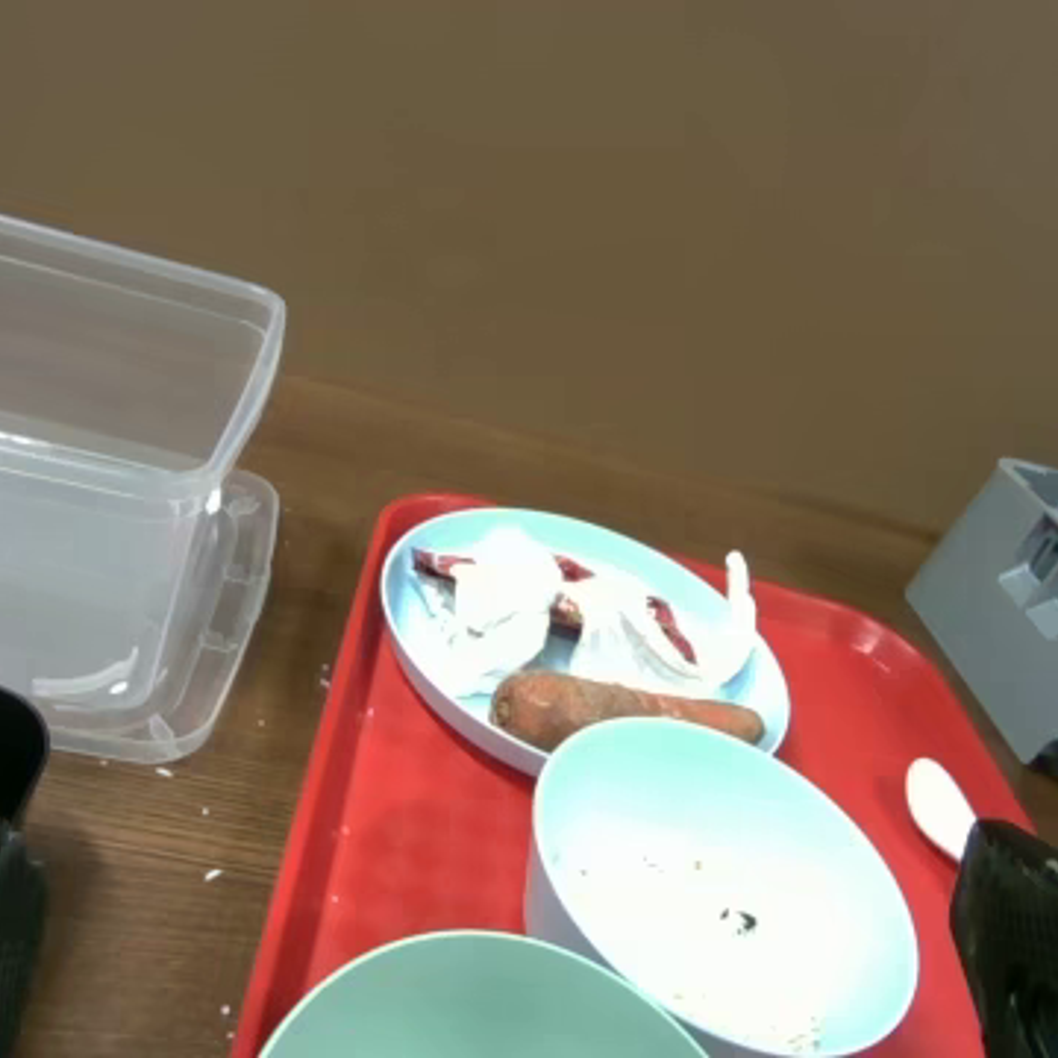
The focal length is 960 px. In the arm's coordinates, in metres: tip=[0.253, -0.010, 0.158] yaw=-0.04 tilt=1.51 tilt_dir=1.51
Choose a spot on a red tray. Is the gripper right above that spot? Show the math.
Red tray: at (401, 836)
Going straight down, the gripper lands: below the image
Gap right in the image ~ 0.021 m
Gap up in the image ~ 0.161 m
Image right, in the arm's axes = (cos(yaw), sin(yaw)) = (cos(-0.04), sin(-0.04)) = (0.999, -0.040)
Image up, in the arm's axes = (-sin(yaw), cos(yaw)) = (0.040, 0.999)
Move = gap right * image right + gap up * image up = 0.021 * (0.999, -0.040) + 0.161 * (0.040, 0.999) = (0.027, 0.160) m
Target = tip + move = (0.253, -0.010) + (0.027, 0.160) = (0.280, 0.150) m
Length of the move = sqrt(0.027**2 + 0.160**2) = 0.162 m
Lined up (within 0.02 m)? 0.162 >= 0.02, so no
